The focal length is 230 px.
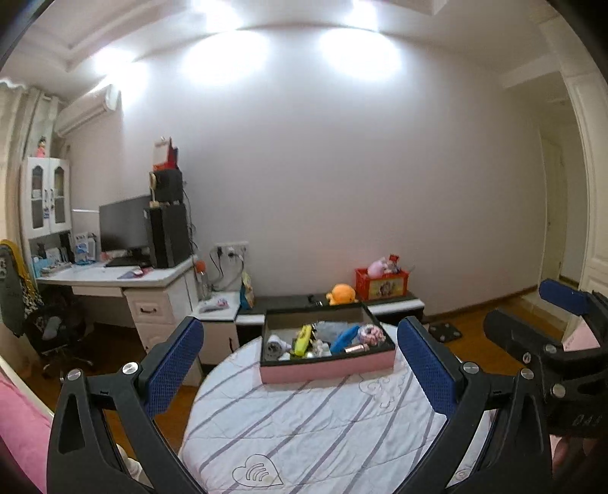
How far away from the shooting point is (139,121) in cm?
131.9

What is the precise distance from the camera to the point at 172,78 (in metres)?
1.27

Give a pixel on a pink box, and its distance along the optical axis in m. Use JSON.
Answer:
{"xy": [327, 369], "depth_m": 0.416}

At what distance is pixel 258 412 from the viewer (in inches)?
13.07

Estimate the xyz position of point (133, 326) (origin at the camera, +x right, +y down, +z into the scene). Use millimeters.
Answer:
(-1495, 693, 1658)

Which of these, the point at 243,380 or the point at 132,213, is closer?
the point at 243,380

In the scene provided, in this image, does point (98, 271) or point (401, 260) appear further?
point (401, 260)

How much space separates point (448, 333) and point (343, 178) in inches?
57.29

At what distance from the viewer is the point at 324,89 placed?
1372 mm

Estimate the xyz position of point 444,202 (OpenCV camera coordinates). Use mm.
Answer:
(1164, -380, 1575)

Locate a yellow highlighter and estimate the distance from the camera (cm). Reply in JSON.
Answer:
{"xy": [302, 336], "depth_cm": 48.5}

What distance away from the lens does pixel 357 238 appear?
62.44 inches

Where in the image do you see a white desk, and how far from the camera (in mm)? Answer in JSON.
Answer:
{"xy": [114, 276], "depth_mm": 1082}

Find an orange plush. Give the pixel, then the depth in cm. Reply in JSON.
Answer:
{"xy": [342, 293], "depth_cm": 134.5}

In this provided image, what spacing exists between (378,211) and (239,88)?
1335mm

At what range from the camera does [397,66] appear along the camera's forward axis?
1.34 meters

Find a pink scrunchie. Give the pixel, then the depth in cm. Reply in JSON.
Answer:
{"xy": [371, 334], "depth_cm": 46.5}

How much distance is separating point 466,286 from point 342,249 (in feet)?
4.26

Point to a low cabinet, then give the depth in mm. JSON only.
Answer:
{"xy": [395, 304], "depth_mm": 1349}

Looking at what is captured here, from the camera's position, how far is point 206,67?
50.19 inches

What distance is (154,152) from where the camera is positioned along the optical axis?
1168 mm

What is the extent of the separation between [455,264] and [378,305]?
3.092 ft

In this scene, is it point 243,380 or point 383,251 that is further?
point 383,251
